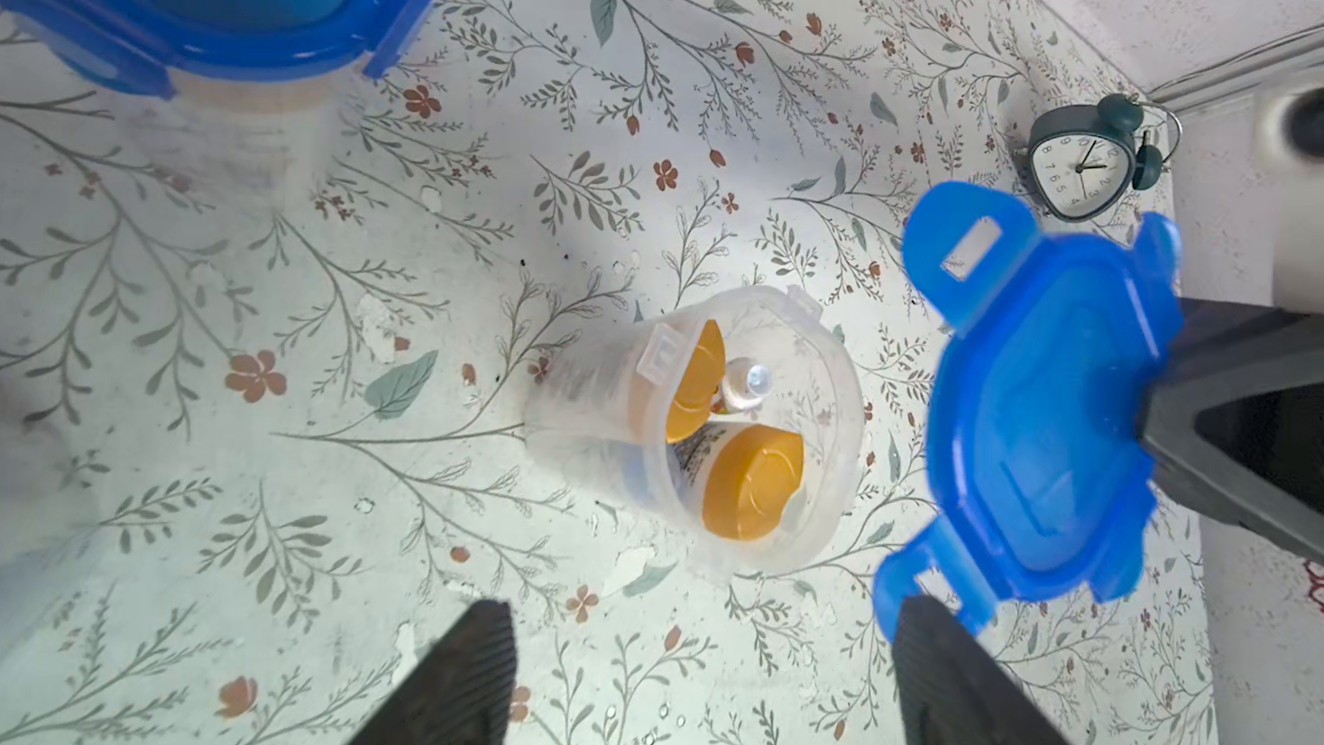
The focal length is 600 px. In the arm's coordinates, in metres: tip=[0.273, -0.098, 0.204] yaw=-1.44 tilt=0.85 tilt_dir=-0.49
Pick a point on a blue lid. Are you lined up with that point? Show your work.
Blue lid: at (1066, 319)
Spot straight below the gripper: (468, 493)
Error right in the image ≈ 0.096 m
Error up in the image ≈ 0.051 m
Image right, in the arm's axes = (cos(yaw), sin(yaw)) = (cos(-1.44), sin(-1.44)) = (0.130, -0.991)
Image up, in the arm's axes = (-sin(yaw), cos(yaw)) = (0.991, 0.130)
Move = error right · image right + error up · image up = 0.096 · (0.130, -0.991) + 0.051 · (0.991, 0.130) = (0.063, -0.089) m
Target = tip + move = (0.273, -0.098) + (0.063, -0.089) = (0.336, -0.187) m
Length of the move = √(0.063² + (-0.089)²) = 0.109 m
Lined up (within 0.02 m)? 0.109 ≥ 0.02, so no
